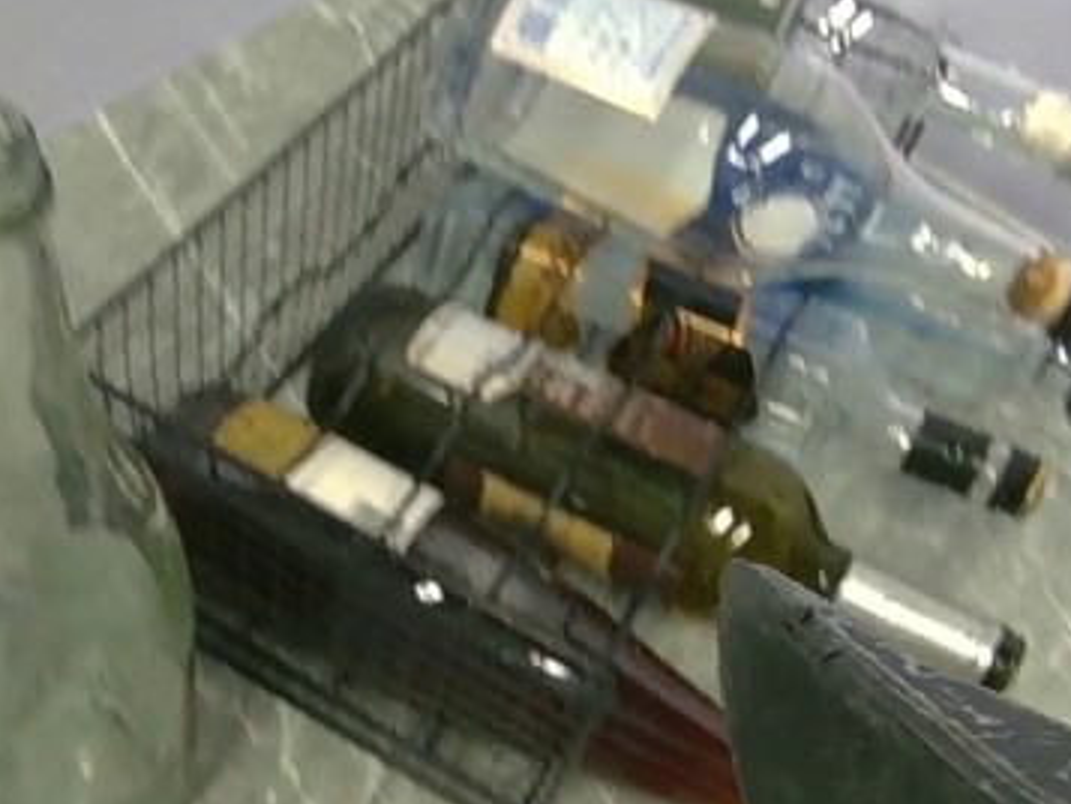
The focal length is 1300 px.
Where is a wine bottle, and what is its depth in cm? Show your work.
Position in the image: (655, 499)
Edges: (325, 332), (1012, 675)
Apparent span = sqrt((1012 - 325)^2 + (675 - 332)^2) = 768 px
Physical span ≈ 29.0 cm
Depth = focal length * physical span / apparent span = 1300 * 29.0 / 768 = 49.1 cm
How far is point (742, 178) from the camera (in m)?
0.50
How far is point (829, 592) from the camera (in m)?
0.48
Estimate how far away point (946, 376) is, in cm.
60.9
